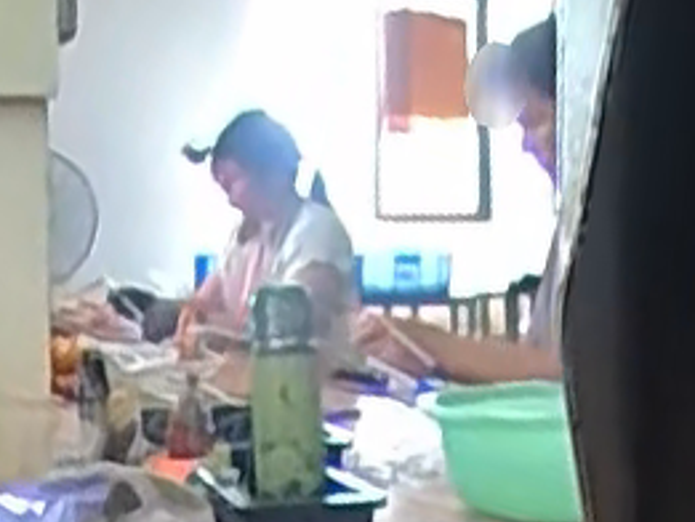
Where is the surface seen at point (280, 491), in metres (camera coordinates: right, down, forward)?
(-0.068, 0.231, 1.580)

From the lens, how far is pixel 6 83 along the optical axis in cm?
139.0

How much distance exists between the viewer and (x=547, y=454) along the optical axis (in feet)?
5.400

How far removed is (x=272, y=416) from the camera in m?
1.590

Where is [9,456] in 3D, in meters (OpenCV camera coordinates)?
(-0.314, 0.182, 1.443)

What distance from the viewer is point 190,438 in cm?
177.7

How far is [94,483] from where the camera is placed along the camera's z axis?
4.071 feet

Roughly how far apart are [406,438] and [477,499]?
89.4 centimetres

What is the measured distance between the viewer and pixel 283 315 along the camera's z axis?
157.1 cm

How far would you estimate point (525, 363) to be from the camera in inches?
87.67

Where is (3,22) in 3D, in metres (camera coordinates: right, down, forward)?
(-0.312, -0.216, 1.394)

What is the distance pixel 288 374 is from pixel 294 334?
0.165ft

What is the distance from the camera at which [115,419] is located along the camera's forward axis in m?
1.779

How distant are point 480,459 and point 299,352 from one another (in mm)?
294

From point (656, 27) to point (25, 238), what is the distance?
49.64 inches

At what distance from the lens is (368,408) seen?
2.748 m
